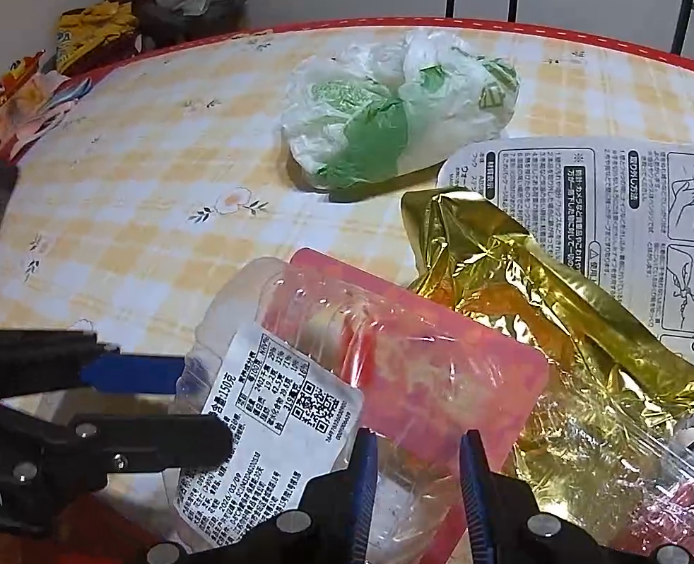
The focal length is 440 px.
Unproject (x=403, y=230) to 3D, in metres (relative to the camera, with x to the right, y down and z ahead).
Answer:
(0.035, -0.033, 0.275)

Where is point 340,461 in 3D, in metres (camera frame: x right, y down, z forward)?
(-0.003, 0.054, 0.124)

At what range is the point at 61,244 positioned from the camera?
1.222 ft

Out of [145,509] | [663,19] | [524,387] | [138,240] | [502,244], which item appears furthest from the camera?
[663,19]

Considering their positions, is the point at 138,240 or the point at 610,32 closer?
the point at 138,240

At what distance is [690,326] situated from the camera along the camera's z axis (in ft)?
0.38

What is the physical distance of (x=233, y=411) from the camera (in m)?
0.14

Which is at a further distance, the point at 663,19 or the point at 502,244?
the point at 663,19

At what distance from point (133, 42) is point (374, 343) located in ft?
4.01

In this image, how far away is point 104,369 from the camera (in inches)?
6.71

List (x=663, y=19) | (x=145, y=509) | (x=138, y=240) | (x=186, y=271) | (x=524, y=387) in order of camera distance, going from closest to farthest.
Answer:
1. (x=524, y=387)
2. (x=145, y=509)
3. (x=186, y=271)
4. (x=138, y=240)
5. (x=663, y=19)

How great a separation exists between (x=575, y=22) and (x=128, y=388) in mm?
1453

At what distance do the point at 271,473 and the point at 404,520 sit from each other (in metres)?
0.04

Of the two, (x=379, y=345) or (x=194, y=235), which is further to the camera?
(x=194, y=235)

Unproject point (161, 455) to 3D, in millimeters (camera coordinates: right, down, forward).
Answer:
(-60, 51, 120)

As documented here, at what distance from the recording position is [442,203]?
0.15m

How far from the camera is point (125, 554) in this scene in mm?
184

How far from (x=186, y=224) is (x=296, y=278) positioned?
21.7 centimetres

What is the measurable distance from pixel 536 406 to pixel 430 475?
0.131 feet

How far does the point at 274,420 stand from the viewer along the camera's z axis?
13.3 cm

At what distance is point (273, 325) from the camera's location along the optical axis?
0.14 meters

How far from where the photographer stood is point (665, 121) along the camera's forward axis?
0.30 metres

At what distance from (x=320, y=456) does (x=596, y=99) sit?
0.40m
